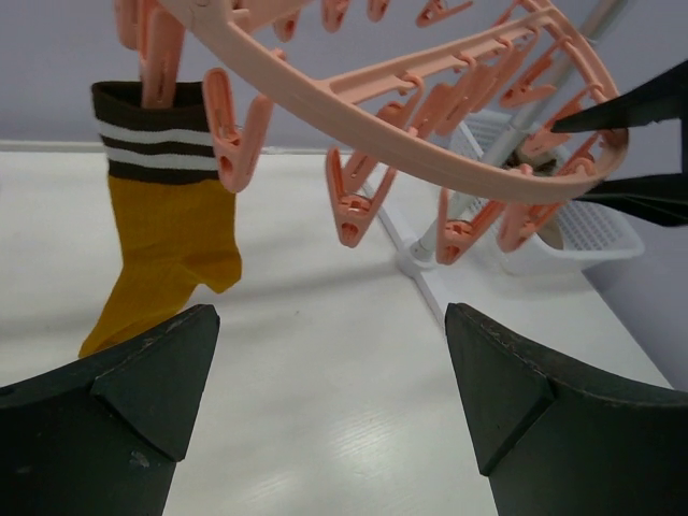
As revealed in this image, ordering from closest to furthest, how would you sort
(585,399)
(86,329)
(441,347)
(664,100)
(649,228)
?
1. (585,399)
2. (664,100)
3. (86,329)
4. (441,347)
5. (649,228)

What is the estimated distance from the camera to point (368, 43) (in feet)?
1.985

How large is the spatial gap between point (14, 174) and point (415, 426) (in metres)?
0.541

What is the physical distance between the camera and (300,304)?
51.1cm

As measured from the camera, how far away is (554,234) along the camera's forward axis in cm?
76.7

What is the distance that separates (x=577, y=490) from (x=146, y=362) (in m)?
0.091

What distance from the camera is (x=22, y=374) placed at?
0.363 meters

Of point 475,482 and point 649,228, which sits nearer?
point 475,482

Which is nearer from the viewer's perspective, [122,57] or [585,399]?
[585,399]

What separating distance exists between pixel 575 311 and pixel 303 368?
0.493 m

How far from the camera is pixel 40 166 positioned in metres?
0.500

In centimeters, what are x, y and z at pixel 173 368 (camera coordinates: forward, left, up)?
(11.3, 4.7, -2.8)

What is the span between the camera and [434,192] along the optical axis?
75.9 cm

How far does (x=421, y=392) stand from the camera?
1.626 ft

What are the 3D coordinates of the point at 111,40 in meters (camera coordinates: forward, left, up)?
(0.471, 0.267, 0.253)

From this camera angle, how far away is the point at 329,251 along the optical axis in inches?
22.95

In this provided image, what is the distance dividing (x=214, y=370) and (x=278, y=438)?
93mm

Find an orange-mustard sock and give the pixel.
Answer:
(162, 230)
